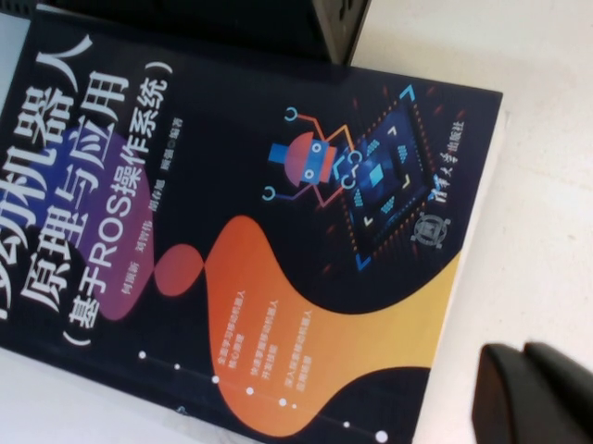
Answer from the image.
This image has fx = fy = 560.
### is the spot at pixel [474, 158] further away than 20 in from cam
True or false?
false

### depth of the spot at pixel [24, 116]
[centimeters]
It's roughly 29.3 cm from the lens.

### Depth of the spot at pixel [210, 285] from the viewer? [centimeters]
About 25.9 cm from the camera.

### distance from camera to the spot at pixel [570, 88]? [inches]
The spot at pixel [570, 88] sits about 11.4 in away.

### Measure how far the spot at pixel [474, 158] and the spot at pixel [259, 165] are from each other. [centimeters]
I get 9.6 cm.

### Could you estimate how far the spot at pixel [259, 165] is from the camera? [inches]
10.4 in or so.

